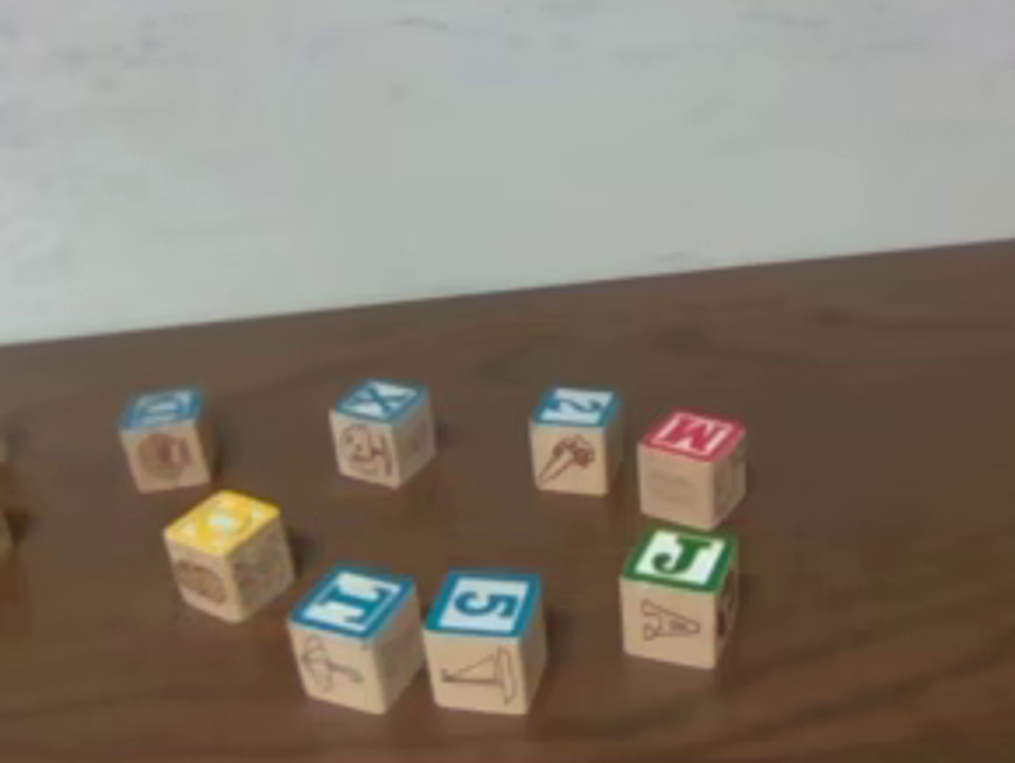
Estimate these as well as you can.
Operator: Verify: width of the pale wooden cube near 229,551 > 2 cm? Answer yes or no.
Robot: yes
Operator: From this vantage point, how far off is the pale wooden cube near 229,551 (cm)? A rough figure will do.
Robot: 38 cm from the camera.
